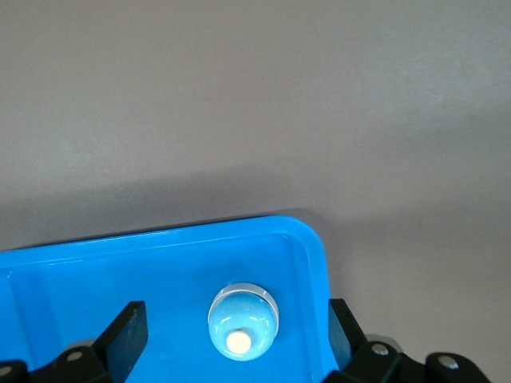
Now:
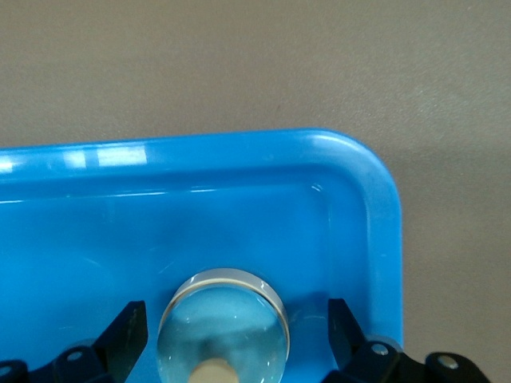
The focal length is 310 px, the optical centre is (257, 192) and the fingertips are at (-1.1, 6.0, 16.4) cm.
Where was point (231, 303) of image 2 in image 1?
[245, 302]
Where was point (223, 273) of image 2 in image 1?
[240, 286]
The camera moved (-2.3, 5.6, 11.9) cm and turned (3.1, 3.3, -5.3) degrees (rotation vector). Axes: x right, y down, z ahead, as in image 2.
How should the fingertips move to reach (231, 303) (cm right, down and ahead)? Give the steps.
Match in image 1: (245, 302)
Lens distortion: small
Corrected for the turn = (245, 302) rotated by (-3.1, -3.3, 5.3) degrees = (215, 319)
Parallax in x = 215 - 231 = -16 px
Pixels from centre = 215 - 257 = -42 px
Depth = (focal length * move right - pixels from centre * move ahead) / parallax = (310 * (-2.3) - (-42) * 11.9) / (-16) = (-713 - (-499.8)) / (-16) = -213.2 / (-16) = 13.3 cm
Right of the camera = (x - centre x) * depth / focal length = (231 - 257) * 13.3 / 310 = -1.1 cm
Down from the camera = (y - centre y) * depth / focal length = (303 - 192) * 13.3 / 310 = 4.8 cm
Offset = (right, down, depth) - fingertips = (-1.1, 4.8, 13.3) - (-1.1, 6.0, 16.4) = (0.0, -1.2, -3.1) cm
Is that point where the fingertips would close? maybe
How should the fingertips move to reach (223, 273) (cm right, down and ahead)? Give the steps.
Match in image 1: (240, 286)
Lens distortion: small
Corrected for the turn = (240, 286) rotated by (-3.1, -3.3, 5.3) degrees = (212, 302)
Parallax in y = 302 - 273 = 29 px
Pixels from centre = 302 - 192 = 110 px
Depth = (focal length * move down - pixels from centre * move ahead) / parallax = (310 * 5.6 - 110 * 11.9) / 29 = (1736 - 1309) / 29 = 427 / 29 = 14.7 cm
Right of the camera = (x - centre x) * depth / focal length = (223 - 257) * 14.7 / 310 = -1.6 cm
Down from the camera = (y - centre y) * depth / focal length = (273 - 192) * 14.7 / 310 = 3.8 cm
Offset = (right, down, depth) - fingertips = (-1.6, 3.8, 14.7) - (-1.1, 6.0, 16.4) = (-0.5, -2.2, -1.7) cm
Is that point where the fingertips would close? no
